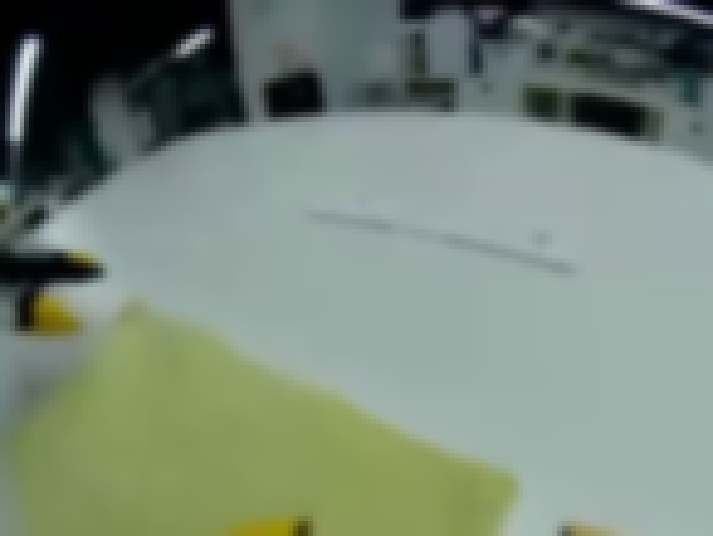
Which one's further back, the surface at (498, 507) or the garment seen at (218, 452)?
The garment seen at (218, 452).

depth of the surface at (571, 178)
17.6 inches.

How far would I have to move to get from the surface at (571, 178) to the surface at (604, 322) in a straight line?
12.0 inches.

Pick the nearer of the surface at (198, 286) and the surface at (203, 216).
The surface at (198, 286).

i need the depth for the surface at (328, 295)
11.6 inches.

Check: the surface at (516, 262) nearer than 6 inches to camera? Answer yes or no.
No.

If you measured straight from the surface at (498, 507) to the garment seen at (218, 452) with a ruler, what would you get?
5.8 inches.

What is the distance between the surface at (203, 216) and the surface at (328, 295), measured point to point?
12.8 inches.

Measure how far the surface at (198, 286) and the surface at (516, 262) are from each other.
11.4 inches.

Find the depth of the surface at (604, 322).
8.5 inches.

